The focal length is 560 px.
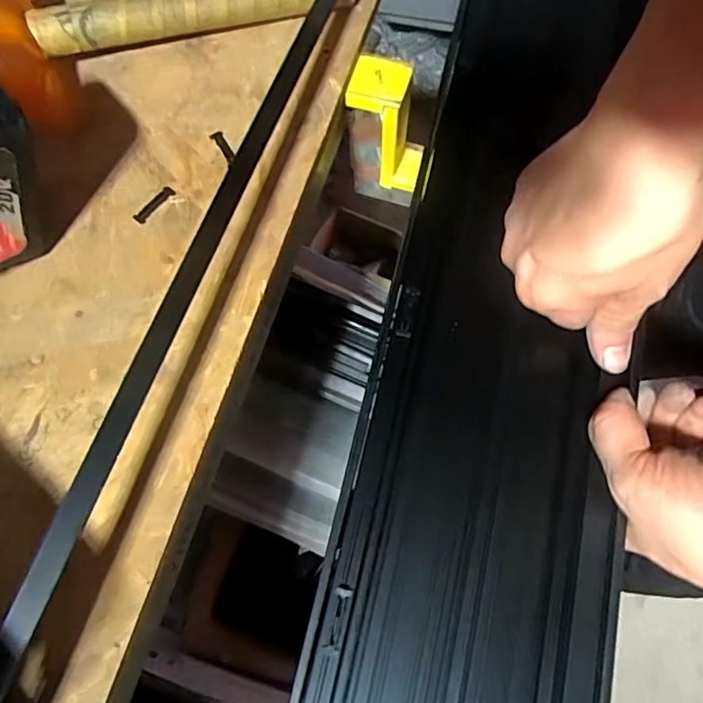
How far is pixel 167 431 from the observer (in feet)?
1.111

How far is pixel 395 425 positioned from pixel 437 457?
32 millimetres

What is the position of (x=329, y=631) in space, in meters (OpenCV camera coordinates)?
(-0.011, 0.144, 0.286)

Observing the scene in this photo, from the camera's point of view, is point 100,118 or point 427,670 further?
point 100,118

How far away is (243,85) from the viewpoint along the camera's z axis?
0.415 metres

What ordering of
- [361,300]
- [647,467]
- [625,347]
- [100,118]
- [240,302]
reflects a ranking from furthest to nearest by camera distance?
[361,300], [100,118], [240,302], [625,347], [647,467]

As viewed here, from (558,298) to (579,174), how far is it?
0.061 meters

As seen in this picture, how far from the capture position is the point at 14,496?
0.327m

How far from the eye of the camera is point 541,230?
0.282 metres

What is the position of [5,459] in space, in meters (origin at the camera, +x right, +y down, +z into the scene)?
(-0.208, 0.065, 0.335)

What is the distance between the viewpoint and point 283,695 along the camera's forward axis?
70.2cm

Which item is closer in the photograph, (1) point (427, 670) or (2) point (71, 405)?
(1) point (427, 670)

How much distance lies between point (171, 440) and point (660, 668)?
130.3cm

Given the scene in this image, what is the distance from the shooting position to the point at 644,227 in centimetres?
24.9

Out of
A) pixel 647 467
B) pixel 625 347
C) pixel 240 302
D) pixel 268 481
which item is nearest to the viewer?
pixel 647 467

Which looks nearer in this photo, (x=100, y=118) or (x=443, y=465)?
(x=443, y=465)

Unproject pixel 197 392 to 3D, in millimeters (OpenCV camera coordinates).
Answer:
(-95, 25, 343)

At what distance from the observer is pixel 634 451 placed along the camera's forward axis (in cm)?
28.2

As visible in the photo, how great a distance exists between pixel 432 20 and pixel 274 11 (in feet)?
3.912

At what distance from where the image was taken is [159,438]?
1.110 ft

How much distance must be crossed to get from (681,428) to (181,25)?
0.426 meters

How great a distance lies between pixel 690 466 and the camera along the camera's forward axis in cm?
26.2

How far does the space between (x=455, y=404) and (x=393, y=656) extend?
14.3 cm
